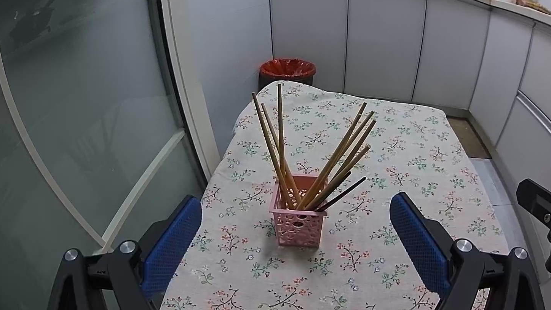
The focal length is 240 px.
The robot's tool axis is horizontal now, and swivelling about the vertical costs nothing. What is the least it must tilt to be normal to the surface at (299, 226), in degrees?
1 deg
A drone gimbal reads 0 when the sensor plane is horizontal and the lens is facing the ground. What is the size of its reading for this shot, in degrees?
49 deg
